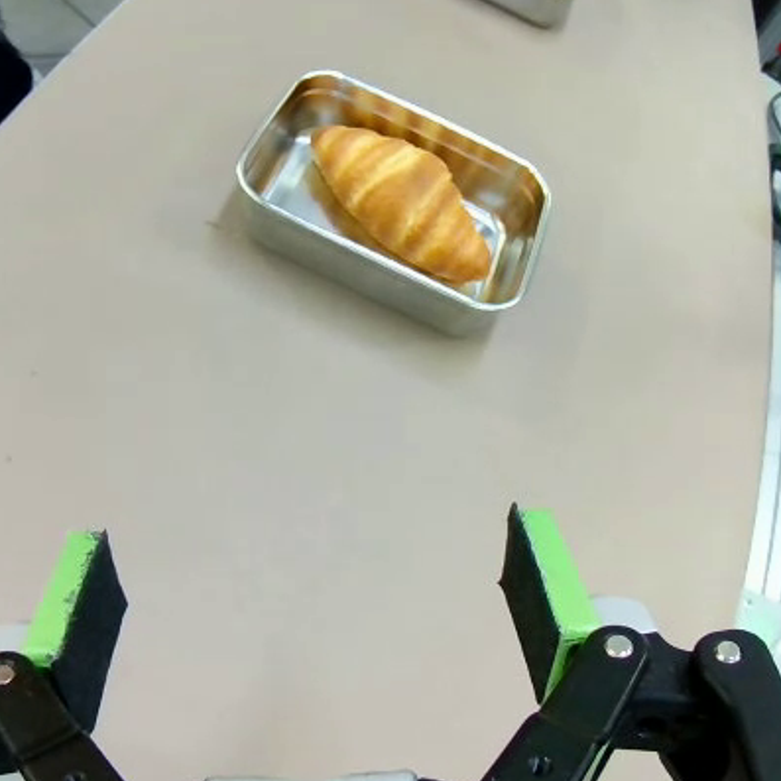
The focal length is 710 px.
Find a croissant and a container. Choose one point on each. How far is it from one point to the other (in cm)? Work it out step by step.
Croissant: pixel (394, 185), depth ≈ 43.1 cm
Container: pixel (280, 219), depth ≈ 41.5 cm
Gap across the image ≈ 7.5 cm
Depth gap = 43.1 - 41.5 = 1.6 cm
Straight-line distance = √(gap across the image² + depth gap²) = √(7.5² + 1.6²) = 7.7 cm
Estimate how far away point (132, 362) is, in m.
0.40
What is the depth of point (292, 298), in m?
0.43
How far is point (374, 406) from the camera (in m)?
0.41
